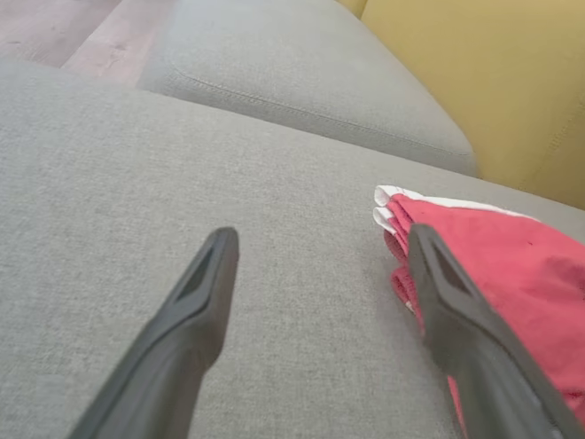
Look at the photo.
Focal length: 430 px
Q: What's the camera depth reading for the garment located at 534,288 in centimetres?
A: 25.3
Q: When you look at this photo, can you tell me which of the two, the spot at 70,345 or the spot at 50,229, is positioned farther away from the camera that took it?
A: spot at 50,229
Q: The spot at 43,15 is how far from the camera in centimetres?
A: 145.4
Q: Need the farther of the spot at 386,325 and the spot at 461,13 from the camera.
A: spot at 461,13
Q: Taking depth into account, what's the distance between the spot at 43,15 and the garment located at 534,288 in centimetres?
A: 171.1
